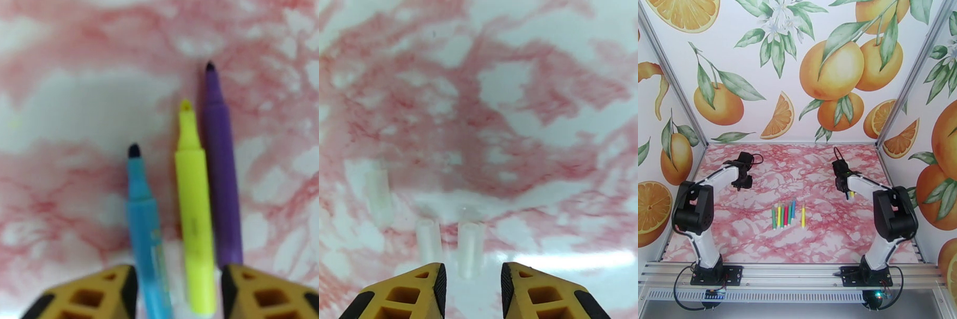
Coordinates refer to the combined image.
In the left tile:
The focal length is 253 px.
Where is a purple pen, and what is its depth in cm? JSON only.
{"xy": [221, 162], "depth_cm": 12.7}
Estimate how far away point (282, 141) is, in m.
0.160
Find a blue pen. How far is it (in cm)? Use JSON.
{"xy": [145, 222], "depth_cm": 10.8}
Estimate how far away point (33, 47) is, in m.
0.102
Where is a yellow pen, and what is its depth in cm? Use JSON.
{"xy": [193, 210], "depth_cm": 11.9}
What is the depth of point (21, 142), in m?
0.101
